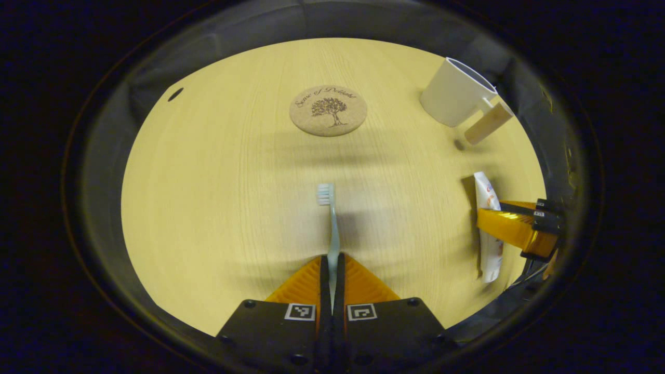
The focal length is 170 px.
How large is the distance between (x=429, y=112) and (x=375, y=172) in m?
0.148

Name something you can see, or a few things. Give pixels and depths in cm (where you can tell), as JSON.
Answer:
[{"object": "coaster", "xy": [328, 110], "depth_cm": 18.5}, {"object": "toothpaste", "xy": [488, 249]}, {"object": "pale blue toothbrush", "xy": [332, 228], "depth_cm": 15.6}, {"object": "cup", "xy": [453, 93], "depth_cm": 12.8}]

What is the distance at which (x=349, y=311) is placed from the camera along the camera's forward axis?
6.1cm

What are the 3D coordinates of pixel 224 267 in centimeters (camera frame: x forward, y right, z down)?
(14.9, -12.9, 10.4)

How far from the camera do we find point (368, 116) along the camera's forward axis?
0.188m

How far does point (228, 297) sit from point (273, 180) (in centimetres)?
18.5

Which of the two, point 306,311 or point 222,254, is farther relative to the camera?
point 222,254

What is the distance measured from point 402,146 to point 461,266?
200 mm

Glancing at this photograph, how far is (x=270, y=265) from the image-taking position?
152 millimetres

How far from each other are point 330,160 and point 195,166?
0.629ft

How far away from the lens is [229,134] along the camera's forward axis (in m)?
0.183

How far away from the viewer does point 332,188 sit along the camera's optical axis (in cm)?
16.5

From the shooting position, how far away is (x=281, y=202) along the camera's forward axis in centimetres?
16.5

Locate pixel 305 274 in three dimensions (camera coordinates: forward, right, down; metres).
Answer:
(0.112, -0.020, 0.073)

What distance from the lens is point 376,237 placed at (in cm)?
15.8

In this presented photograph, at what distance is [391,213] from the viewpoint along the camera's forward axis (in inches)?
6.43

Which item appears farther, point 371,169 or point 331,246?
point 371,169
